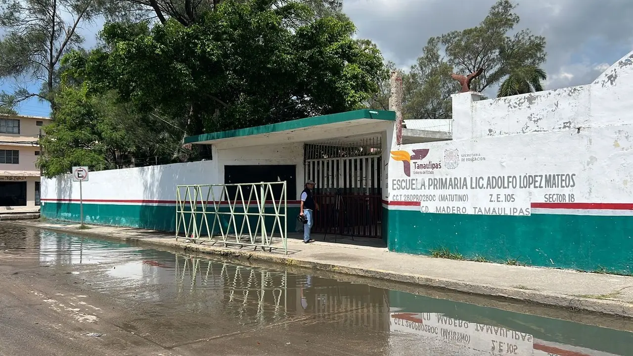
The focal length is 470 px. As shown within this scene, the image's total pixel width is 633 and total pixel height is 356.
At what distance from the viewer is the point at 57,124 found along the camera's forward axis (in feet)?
84.0

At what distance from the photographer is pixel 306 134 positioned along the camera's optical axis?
13.3 metres

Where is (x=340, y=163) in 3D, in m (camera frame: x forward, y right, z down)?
(14.65, 0.74, -0.44)

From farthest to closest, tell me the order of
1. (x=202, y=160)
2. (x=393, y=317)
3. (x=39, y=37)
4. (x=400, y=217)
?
1. (x=39, y=37)
2. (x=202, y=160)
3. (x=400, y=217)
4. (x=393, y=317)

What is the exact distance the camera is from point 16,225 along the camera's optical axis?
2331cm

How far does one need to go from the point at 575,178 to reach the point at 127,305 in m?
7.59

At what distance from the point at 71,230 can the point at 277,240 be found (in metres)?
10.3

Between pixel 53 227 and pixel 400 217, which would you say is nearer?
pixel 400 217

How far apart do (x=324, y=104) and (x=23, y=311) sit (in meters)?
12.2

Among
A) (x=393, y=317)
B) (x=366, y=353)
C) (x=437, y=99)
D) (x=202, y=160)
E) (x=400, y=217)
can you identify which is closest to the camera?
(x=366, y=353)

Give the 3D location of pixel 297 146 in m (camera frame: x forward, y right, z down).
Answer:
(16.02, -0.64, -1.08)

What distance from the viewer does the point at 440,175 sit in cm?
1015

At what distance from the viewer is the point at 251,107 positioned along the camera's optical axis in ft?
52.0

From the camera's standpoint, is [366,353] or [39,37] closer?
[366,353]

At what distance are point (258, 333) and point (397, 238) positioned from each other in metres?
6.02

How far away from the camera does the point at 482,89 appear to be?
119 feet

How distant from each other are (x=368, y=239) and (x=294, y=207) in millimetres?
3276

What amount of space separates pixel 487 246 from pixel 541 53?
97.8 feet

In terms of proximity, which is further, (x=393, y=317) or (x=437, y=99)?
(x=437, y=99)

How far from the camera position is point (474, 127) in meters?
10.7

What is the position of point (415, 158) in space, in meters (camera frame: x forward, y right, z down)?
(10.63, 2.21, -0.43)

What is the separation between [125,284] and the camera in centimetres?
834

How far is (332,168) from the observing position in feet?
49.8
